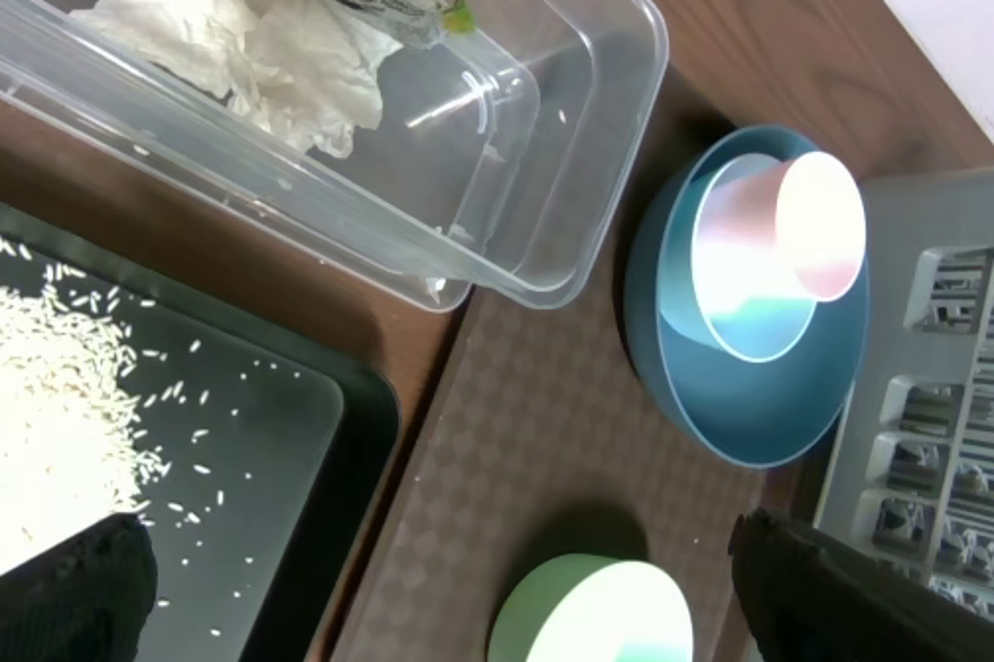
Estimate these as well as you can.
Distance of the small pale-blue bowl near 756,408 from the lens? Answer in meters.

0.412 m

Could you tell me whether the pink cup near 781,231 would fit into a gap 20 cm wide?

yes

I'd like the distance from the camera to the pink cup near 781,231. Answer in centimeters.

31.1 cm

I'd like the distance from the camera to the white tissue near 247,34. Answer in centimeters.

23.7 cm

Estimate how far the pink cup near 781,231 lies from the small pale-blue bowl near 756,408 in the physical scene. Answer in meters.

0.148 m

